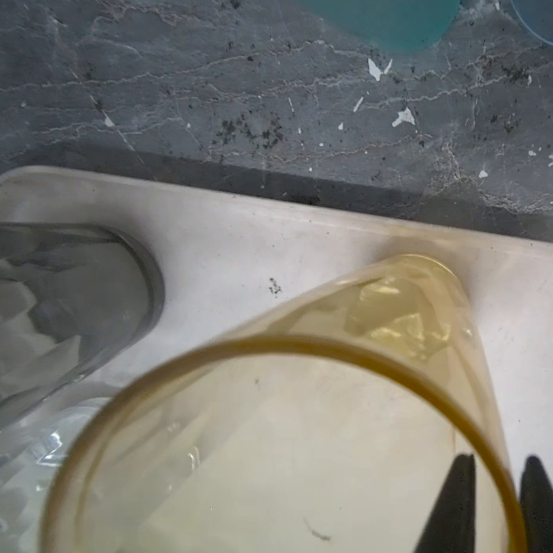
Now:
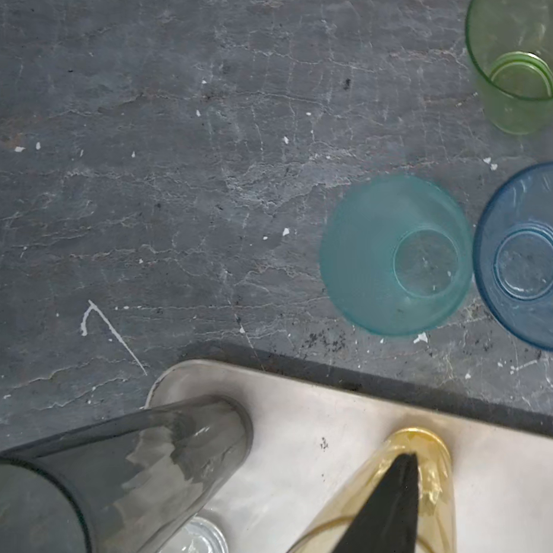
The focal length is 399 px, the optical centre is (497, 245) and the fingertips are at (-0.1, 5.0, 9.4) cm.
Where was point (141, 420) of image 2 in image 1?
out of view
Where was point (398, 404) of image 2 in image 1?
[379, 222]
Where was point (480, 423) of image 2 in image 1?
[507, 241]
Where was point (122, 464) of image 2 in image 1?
out of view
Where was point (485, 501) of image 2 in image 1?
[519, 347]
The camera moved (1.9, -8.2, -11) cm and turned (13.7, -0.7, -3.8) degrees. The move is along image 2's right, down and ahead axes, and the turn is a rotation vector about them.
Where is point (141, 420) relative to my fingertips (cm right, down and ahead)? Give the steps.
In image 1: out of view, so can't triangulate
Depth ~ 22.2 cm
Right of the camera ~ -19.8 cm
Down from the camera ~ 9.2 cm
Offset = (right, down, depth) - fingertips = (-19.8, 9.2, 22.2) - (-0.1, 5.0, 9.4) = (-19.7, 4.2, 12.8) cm
If I closed now, would that point be between the fingertips? no
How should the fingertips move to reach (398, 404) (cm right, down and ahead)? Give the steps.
In image 1: (379, 222)
Lens distortion: small, but non-square pixels can throw off triangulation
Depth ~ 30.3 cm
Right of the camera ~ -7.5 cm
Down from the camera ~ 11.3 cm
Offset = (right, down, depth) - fingertips = (-7.5, 11.3, 30.3) - (-0.1, 5.0, 9.4) = (-7.4, 6.3, 20.9) cm
If I closed now, would that point be between the fingertips? no
